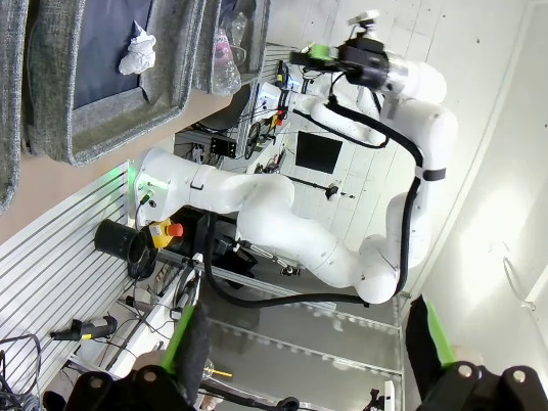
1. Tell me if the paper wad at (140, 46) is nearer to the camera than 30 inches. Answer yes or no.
yes
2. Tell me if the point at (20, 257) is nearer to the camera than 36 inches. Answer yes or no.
yes
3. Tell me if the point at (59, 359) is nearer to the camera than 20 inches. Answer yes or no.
no
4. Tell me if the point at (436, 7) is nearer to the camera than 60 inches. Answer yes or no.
no
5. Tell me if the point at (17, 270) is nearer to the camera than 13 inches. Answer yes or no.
no
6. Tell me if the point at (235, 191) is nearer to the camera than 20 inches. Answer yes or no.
no
